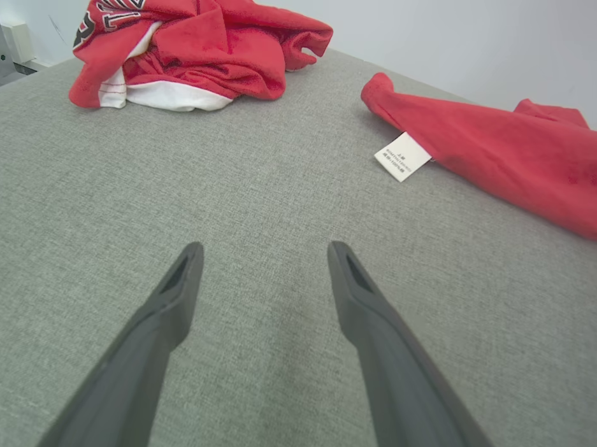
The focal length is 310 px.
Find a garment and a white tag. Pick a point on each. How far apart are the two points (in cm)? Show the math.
Garment: at (580, 176), depth: about 20.5 cm
White tag: at (402, 156), depth: about 21.2 cm
Difference in the image plane: about 12.6 cm
Depth difference = 21.2 - 20.5 = 0.7 cm
Total distance = sqrt(difference in the image plane^2 + depth difference^2) = sqrt(12.6^2 + 0.7^2) = 12.6 cm
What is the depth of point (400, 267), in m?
0.167
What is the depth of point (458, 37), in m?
0.475
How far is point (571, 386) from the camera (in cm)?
14.2
